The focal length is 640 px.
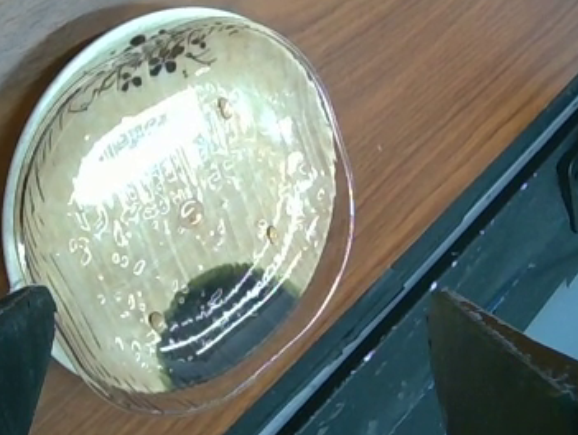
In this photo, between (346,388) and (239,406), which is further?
(346,388)

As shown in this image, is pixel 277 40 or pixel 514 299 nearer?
pixel 277 40

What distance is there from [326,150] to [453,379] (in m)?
0.171

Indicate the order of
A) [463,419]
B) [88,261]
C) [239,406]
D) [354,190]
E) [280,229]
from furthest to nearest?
[354,190]
[239,406]
[280,229]
[88,261]
[463,419]

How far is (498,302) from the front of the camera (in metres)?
0.462

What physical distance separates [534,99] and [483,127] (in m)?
0.067

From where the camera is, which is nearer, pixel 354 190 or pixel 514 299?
pixel 354 190

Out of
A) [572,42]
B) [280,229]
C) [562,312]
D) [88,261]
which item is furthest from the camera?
[562,312]

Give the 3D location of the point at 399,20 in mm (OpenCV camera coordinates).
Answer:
(58, -103, 334)

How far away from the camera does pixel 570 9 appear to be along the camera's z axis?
45.9 centimetres

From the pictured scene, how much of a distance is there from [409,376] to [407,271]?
0.225 ft

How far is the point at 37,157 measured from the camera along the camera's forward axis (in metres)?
0.196

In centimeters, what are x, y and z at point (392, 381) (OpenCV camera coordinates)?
(6.3, 10.0, 39.8)

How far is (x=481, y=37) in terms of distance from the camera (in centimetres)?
39.0

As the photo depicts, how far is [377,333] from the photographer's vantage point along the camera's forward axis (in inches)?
15.17

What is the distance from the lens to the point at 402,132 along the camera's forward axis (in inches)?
14.06

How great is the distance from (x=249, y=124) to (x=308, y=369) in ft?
0.496

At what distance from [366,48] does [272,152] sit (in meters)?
0.091

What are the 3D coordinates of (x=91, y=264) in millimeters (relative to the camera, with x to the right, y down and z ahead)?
(-69, 16, 223)

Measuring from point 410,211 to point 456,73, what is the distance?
87 millimetres

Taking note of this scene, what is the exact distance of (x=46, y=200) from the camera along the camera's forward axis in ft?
0.667

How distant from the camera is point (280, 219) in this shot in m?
0.279

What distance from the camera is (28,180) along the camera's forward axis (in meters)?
0.196
